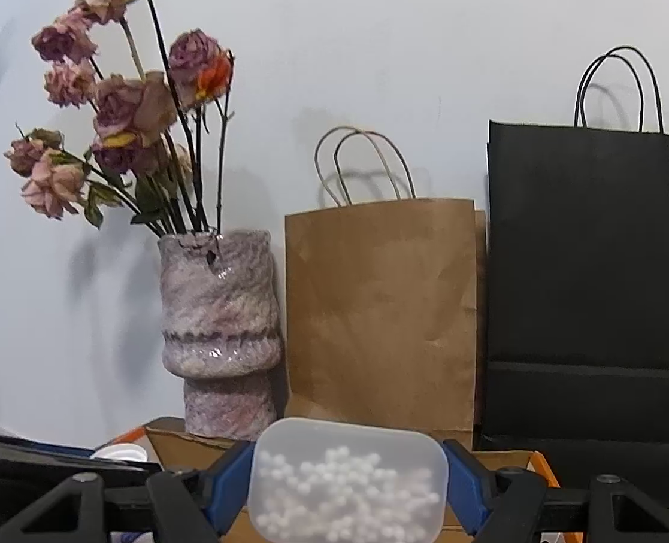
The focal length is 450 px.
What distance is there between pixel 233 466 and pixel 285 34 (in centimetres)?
55.1

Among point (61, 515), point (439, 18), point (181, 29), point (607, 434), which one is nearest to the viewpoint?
point (61, 515)

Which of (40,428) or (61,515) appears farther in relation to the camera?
(40,428)

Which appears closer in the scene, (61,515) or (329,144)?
(61,515)

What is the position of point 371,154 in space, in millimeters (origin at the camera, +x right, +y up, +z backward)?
(40, 132, -487)

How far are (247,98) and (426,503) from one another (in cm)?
53.9

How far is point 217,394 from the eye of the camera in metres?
0.441

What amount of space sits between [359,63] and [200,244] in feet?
0.915

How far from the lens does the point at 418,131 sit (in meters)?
0.465

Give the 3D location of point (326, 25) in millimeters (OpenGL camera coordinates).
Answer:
(-12, 312, -499)

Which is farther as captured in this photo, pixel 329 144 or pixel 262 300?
pixel 329 144

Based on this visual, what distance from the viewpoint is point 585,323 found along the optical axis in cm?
31.1

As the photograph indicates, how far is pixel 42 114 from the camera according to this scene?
719mm

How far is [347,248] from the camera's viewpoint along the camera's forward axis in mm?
444

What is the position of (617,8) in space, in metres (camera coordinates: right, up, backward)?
(0.315, 0.324, -0.372)

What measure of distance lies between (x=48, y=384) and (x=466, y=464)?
0.887 metres

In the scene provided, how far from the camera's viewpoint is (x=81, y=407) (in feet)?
2.283

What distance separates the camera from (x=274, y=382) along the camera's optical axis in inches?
19.86

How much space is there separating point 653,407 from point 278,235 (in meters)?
0.435

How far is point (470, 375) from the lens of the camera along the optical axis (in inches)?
15.02

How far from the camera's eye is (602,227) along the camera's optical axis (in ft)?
1.012

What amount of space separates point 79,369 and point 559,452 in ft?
2.450

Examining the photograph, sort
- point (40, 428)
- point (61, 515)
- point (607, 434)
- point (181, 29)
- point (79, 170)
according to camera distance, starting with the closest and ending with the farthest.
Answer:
point (61, 515)
point (607, 434)
point (79, 170)
point (181, 29)
point (40, 428)
